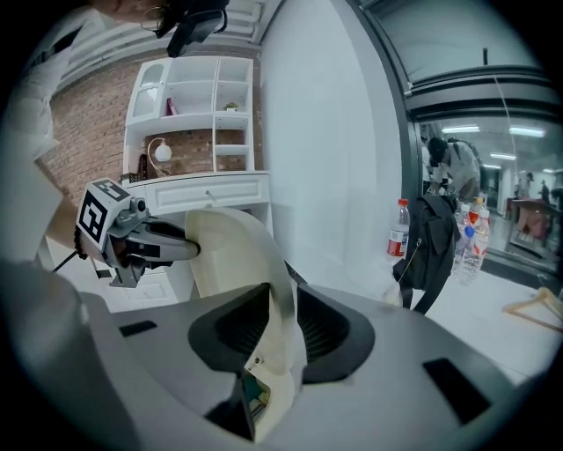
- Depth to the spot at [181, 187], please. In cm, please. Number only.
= 52.8
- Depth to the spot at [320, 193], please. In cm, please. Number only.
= 59.5
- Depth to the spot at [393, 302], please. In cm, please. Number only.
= 28.2
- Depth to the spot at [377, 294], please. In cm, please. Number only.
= 36.1
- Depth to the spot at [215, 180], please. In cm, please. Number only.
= 59.0
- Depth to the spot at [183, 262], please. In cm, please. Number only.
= 81.2
